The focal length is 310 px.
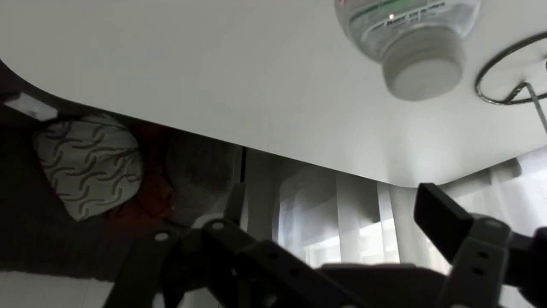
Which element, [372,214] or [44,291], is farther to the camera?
[44,291]

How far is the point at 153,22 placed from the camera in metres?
0.34

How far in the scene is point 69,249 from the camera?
4.199 ft

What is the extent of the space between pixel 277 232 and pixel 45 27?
4.035 ft

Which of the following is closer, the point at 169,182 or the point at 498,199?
the point at 498,199

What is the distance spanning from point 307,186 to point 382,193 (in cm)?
43.4

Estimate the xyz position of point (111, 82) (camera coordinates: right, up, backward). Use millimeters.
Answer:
(-226, 101, -432)

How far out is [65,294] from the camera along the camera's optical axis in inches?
58.22

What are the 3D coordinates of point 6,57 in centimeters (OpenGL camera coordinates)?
(-34.0, 12.4, -39.6)

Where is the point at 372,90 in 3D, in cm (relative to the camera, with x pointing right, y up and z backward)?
(13.2, 8.8, -42.9)

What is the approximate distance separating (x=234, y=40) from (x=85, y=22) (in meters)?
0.16

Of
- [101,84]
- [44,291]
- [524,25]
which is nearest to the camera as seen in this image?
[524,25]

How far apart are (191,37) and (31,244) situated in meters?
1.32

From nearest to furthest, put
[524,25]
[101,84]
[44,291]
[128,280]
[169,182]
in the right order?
[128,280] < [524,25] < [101,84] < [169,182] < [44,291]

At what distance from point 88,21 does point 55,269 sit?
1323mm

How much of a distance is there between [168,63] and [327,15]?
0.20 meters

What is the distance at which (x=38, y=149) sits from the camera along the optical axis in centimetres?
119.7

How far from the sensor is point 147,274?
8.8 cm

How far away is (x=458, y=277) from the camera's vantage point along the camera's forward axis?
7.9cm

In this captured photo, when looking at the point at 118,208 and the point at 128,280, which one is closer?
the point at 128,280

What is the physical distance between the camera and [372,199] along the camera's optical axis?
994 millimetres

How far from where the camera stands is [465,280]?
3.08 inches

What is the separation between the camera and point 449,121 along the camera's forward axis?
483 mm
